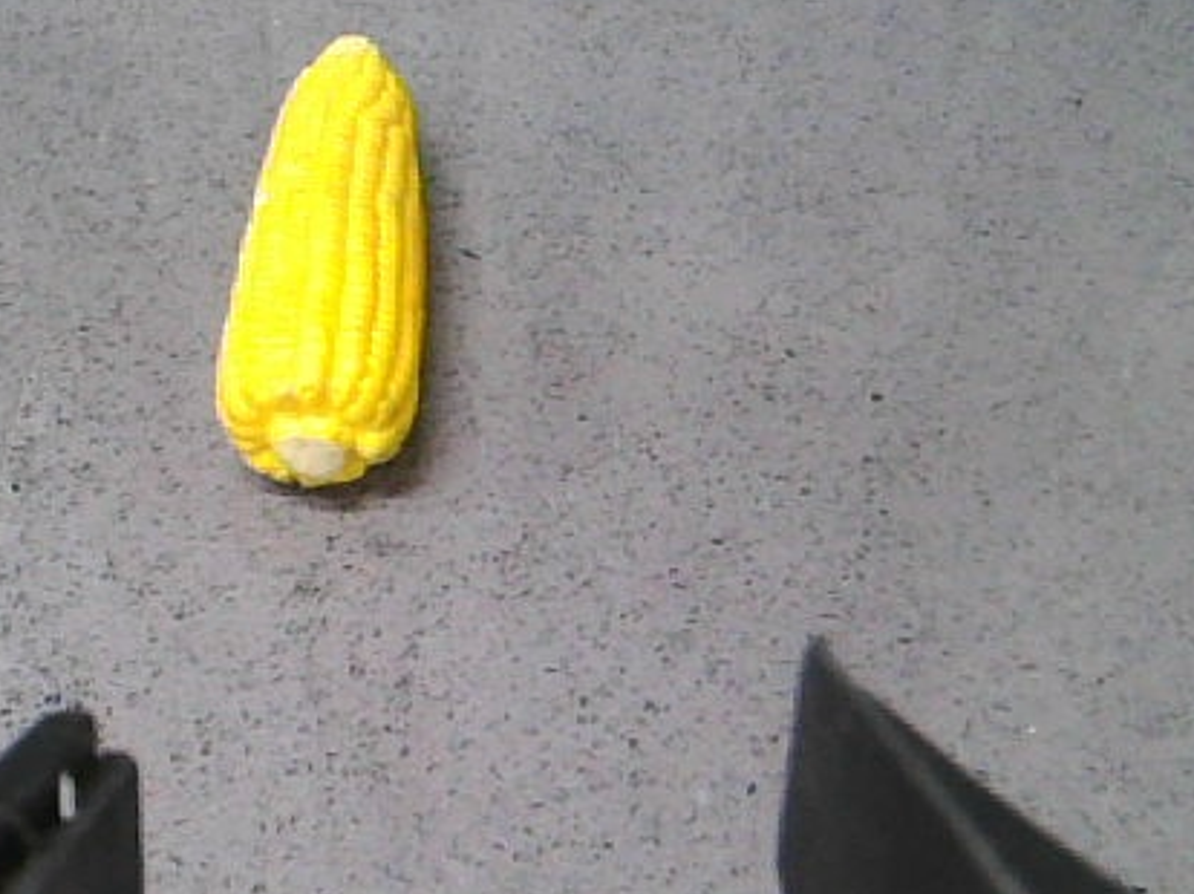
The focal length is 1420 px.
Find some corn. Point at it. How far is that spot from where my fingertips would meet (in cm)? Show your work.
Where the fingertips would meet: at (462, 803), depth ≈ 11.7 cm
Corn: at (324, 330), depth ≈ 34.9 cm
Forward = object depth − fingertip depth = 34.9 − 11.7 = 23.2 cm
Right of the fingertips ≈ -2.8 cm
Down from the fingertips ≈ -5.2 cm
Straight-line distance = √(forward² + right² + down²) = √(23.2² + (-2.8)² + (-5.2)²) = 23.9 cm
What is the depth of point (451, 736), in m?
0.323
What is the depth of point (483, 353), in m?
0.411
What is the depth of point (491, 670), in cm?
33.5
